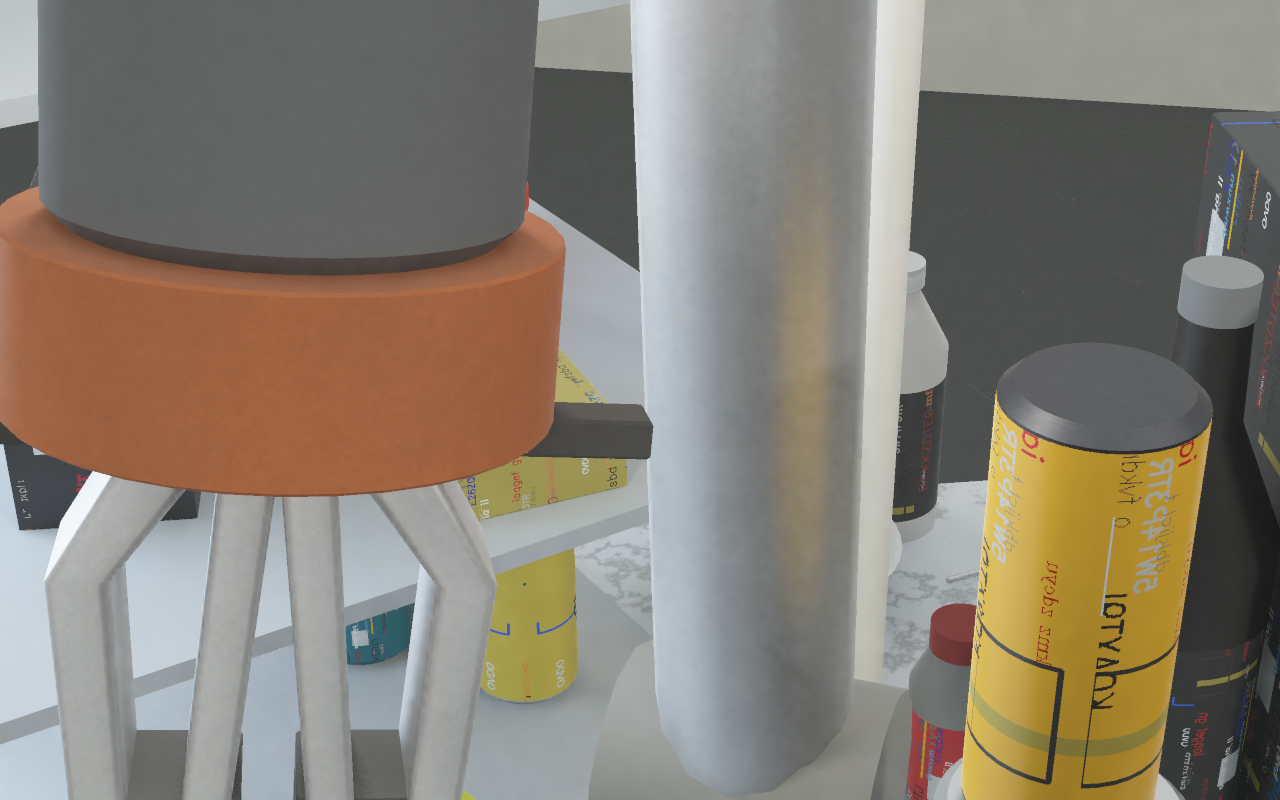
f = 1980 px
viewer distance to the surface at (635, 639): 104.9 centimeters
d(the surface at (787, 716), the can @ (1083, 573)): 14.7 centimeters
lens-to-surface at (787, 716) distance: 61.0 centimeters
range the surface at (610, 390) to the surface at (802, 265): 33.3 centimeters
the can @ (1083, 573) camera distance: 49.0 centimeters
the surface at (1230, 288) depth beyond the surface at (802, 265): 21.9 centimeters
